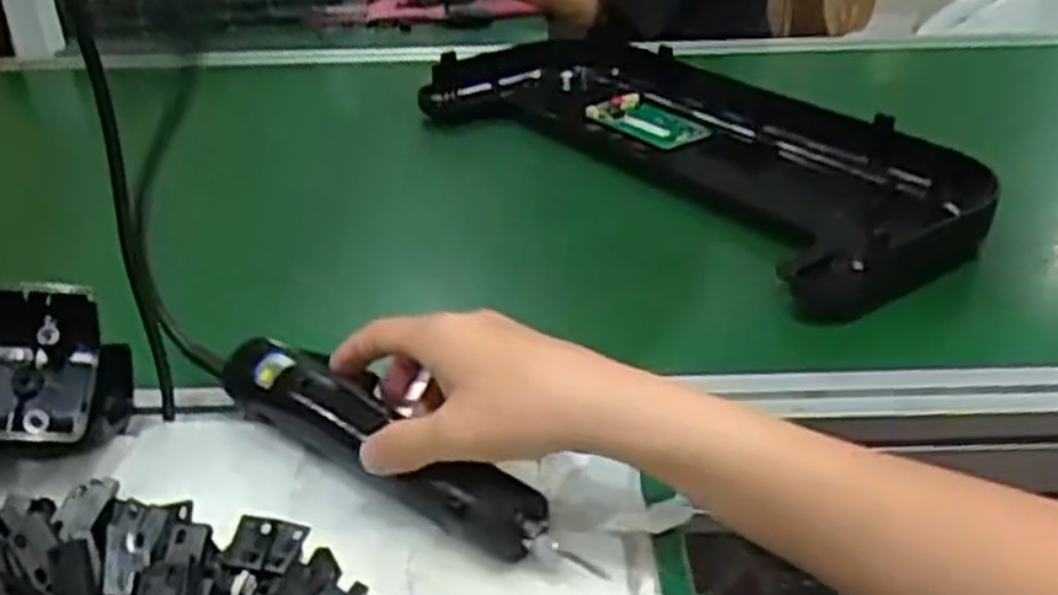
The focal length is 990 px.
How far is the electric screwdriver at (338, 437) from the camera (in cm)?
46.6
